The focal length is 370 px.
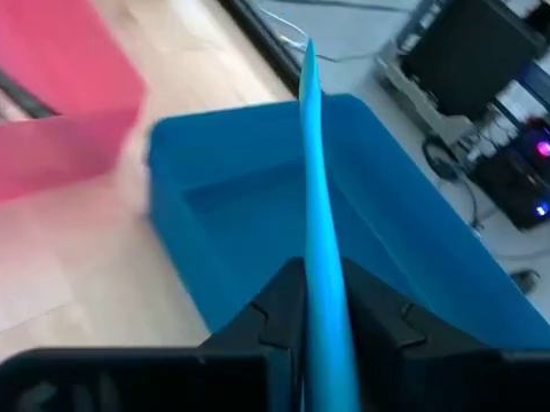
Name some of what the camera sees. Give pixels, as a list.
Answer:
- blue spatula (311, 172)

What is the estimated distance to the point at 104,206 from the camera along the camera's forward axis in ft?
0.770

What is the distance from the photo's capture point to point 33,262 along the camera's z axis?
0.657ft

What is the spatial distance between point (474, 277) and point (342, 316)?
23.3 centimetres

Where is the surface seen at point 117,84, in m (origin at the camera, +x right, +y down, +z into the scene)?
(-0.098, -0.076, 0.231)

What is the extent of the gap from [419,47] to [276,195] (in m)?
2.204

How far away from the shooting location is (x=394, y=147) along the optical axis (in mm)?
291

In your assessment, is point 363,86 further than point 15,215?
Yes

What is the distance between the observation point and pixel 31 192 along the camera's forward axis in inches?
8.62

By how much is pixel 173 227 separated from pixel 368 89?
224.6 cm

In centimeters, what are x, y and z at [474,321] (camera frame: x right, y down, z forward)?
(15.0, 8.6, 27.4)

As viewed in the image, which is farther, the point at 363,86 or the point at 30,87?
the point at 363,86

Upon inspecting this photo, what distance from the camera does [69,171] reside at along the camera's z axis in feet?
0.728

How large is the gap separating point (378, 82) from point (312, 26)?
563 mm

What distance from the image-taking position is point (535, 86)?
207.9 cm

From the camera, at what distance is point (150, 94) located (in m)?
0.304

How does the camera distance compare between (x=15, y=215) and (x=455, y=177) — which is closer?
(x=15, y=215)

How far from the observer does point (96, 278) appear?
20.9 cm
